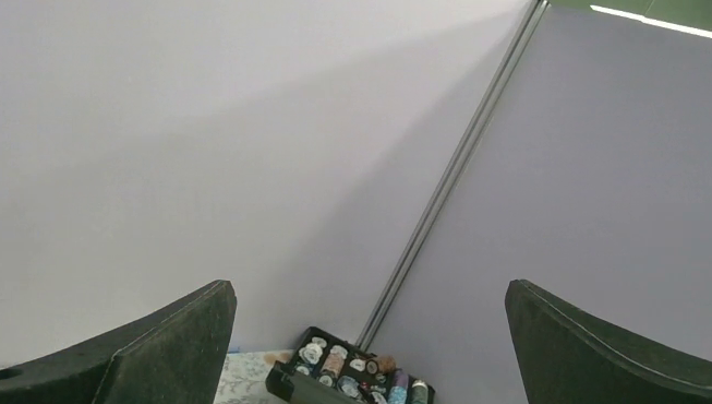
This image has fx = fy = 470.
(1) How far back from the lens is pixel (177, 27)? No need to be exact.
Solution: approx. 65 centimetres
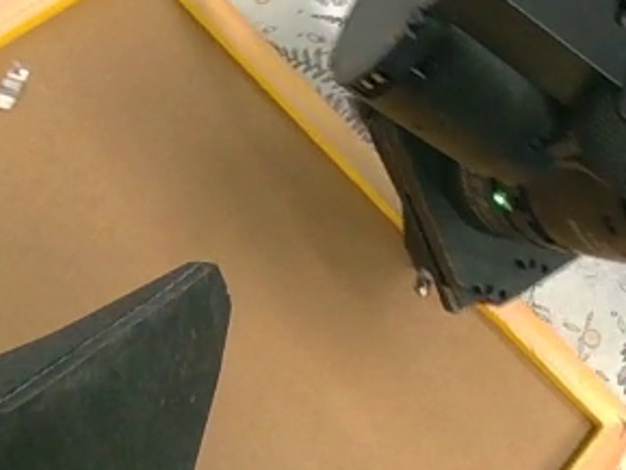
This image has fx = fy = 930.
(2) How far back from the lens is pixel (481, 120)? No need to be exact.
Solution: approx. 22 centimetres
